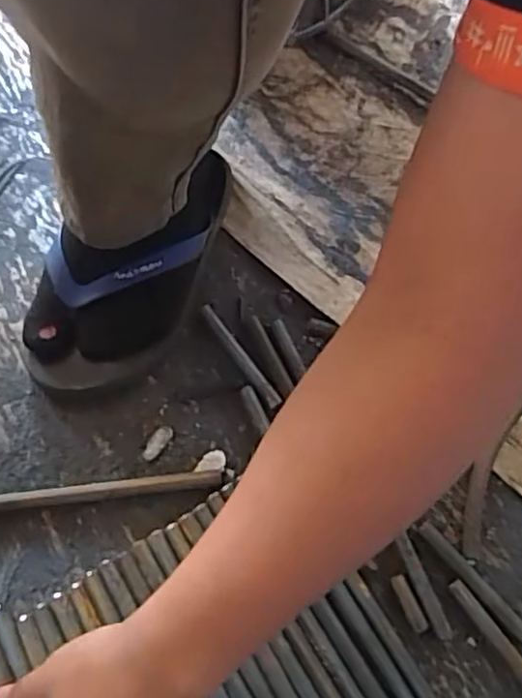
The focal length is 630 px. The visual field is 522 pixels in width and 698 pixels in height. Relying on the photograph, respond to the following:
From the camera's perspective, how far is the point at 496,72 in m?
0.180

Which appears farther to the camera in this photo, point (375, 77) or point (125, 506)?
point (375, 77)

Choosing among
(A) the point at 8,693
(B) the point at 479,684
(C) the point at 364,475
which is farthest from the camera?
(B) the point at 479,684

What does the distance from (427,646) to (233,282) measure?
0.303 metres

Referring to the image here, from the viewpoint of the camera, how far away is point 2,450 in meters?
0.451

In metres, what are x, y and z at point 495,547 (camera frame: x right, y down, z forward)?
(0.161, 0.136, 0.438)

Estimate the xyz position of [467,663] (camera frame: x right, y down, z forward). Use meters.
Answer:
(0.131, 0.199, 0.402)

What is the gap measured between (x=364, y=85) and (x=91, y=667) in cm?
56.2

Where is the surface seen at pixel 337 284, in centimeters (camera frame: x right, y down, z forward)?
(6.3, -5.3, 52.1)

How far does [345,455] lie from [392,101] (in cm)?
49.7

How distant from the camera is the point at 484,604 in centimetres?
41.0

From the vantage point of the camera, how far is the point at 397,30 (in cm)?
67.7

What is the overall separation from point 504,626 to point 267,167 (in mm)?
412

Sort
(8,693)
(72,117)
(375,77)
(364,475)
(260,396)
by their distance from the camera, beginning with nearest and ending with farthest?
(364,475) → (72,117) → (8,693) → (260,396) → (375,77)

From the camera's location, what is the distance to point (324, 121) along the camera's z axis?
60.6 centimetres

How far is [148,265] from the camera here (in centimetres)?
47.3

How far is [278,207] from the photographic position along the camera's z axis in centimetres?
55.4

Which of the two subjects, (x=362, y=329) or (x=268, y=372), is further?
(x=268, y=372)

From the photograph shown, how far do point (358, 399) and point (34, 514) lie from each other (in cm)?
29.6

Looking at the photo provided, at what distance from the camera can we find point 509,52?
0.175 metres

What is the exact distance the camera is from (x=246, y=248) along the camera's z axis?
0.539 metres

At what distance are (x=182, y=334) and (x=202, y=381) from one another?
4.2 cm

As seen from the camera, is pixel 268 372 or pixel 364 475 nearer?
pixel 364 475
